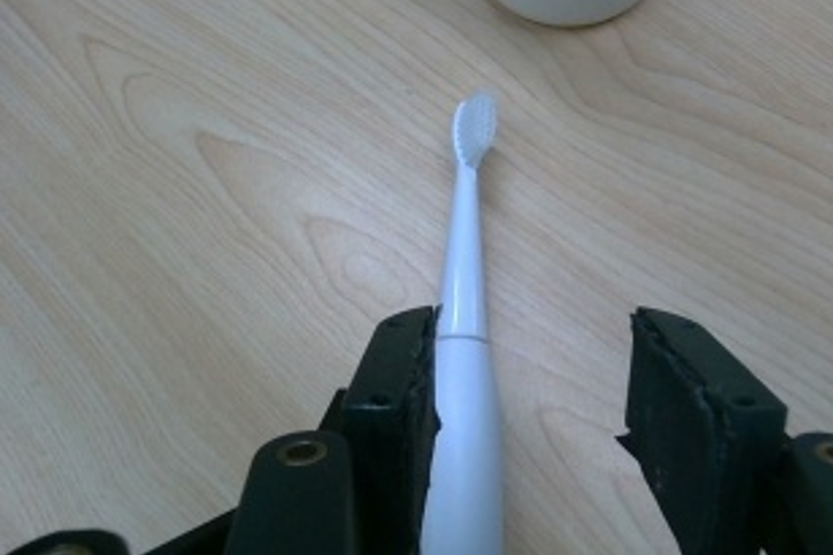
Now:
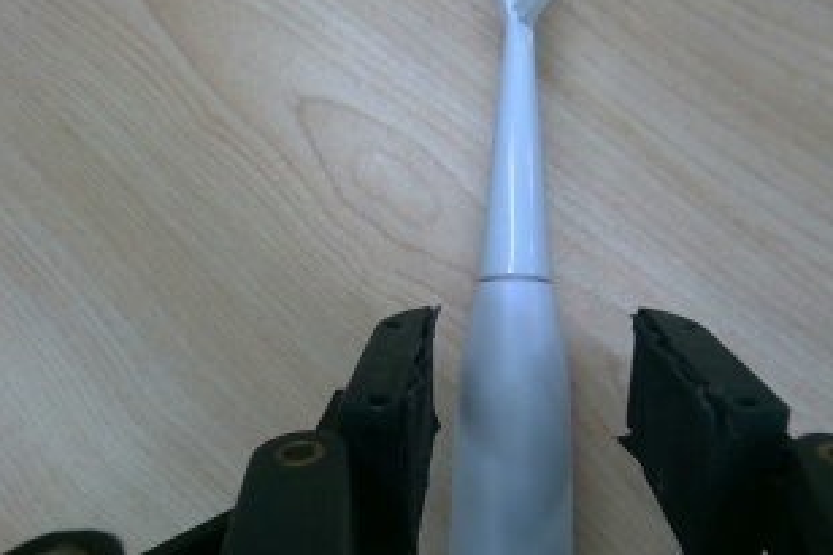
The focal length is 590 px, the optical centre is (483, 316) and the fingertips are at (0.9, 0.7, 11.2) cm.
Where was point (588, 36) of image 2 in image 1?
[519, 176]
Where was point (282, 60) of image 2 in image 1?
[296, 192]
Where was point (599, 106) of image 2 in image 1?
[527, 223]
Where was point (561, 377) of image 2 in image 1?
[498, 417]
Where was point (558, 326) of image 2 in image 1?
[495, 377]
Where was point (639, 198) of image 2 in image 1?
[558, 287]
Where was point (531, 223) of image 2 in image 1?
[473, 300]
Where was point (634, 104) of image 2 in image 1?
[552, 221]
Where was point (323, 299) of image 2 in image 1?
[315, 362]
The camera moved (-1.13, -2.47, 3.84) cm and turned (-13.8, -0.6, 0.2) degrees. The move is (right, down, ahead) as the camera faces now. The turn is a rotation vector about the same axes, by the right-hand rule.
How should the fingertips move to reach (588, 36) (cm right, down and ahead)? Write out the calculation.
Match in image 1: (519, 176)
Lens distortion: small
With the camera's turn undone = (519, 176) rotated by (13.8, 0.6, -0.2) degrees = (528, 13)
Disparity in x = 528 - 588 = -60 px
Pixels from centre = 528 - 483 = 45 px
Depth = (focal length · move right - pixels from centre · move ahead) / disparity = (590 · (-1.13) - 45 · 3.84) / (-60) = (-666.7 - 172.8) / (-60) = -839.5 / (-60) = 14.0 cm
Right of the camera = (x - centre x) · depth / focal length = (588 - 483) · 14.0 / 590 = 2.5 cm
Down from the camera = (y - centre y) · depth / focal length = (36 - 316) · 14.0 / 590 = -6.6 cm
Offset = (right, down, depth) - fingertips = (2.5, -6.6, 14.0) - (0.9, 0.7, 11.2) = (1.6, -7.3, 2.8) cm
Would closing now pinch that exact spot? no
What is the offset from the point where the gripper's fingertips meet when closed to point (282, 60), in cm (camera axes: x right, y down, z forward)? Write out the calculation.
Match in image 1: (296, 192)
Lens distortion: small
With the camera's turn undone = (296, 192) rotated by (13.8, 0.6, -0.2) degrees = (286, 34)
Disparity in y = 34 - 60 = -26 px
Pixels from centre = 34 - 316 = -282 px
Depth = (focal length · move down - pixels from centre · move ahead) / disparity = (590 · (-2.47) - (-282) · 3.84) / (-26) = (-1457.3 - (-1082.88)) / (-26) = -374.42 / (-26) = 14.4 cm
Right of the camera = (x - centre x) · depth / focal length = (282 - 483) · 14.4 / 590 = -4.9 cm
Down from the camera = (y - centre y) · depth / focal length = (60 - 316) · 14.4 / 590 = -6.2 cm
Offset = (right, down, depth) - fingertips = (-4.9, -6.2, 14.4) - (0.9, 0.7, 11.2) = (-5.8, -6.9, 3.2) cm
Would closing now pinch that exact spot? no
